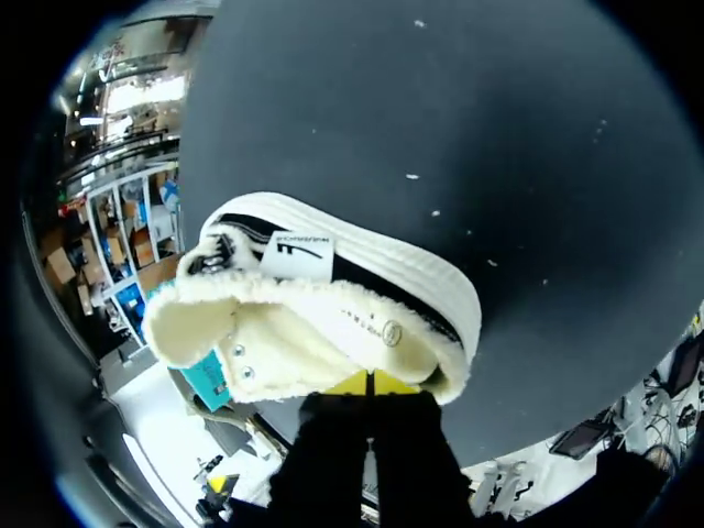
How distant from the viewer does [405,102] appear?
0.304ft

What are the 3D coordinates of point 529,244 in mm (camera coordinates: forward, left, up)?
(91, -79, 18)

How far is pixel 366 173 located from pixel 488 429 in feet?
0.722

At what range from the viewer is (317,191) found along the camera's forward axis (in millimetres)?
148

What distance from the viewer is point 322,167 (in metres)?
0.138

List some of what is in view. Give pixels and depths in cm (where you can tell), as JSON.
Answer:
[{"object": "cream shoe", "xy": [329, 319]}, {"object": "bench", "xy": [440, 109], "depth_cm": 8.6}]

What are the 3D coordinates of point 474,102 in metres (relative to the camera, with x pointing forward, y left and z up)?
(0.076, -0.051, 0.084)

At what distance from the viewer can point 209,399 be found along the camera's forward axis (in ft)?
1.573

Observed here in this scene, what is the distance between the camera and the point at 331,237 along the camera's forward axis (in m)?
0.123

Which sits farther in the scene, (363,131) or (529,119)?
(363,131)

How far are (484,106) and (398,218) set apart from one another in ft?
0.258

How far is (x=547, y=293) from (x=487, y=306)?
0.118 ft

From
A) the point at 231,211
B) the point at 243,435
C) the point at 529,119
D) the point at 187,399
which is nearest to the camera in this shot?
the point at 529,119

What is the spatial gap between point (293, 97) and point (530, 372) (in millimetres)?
252

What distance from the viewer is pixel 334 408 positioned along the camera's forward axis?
0.073 meters

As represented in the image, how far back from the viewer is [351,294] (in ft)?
0.311

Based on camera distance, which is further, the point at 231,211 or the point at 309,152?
the point at 231,211

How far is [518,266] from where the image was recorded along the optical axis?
99 mm
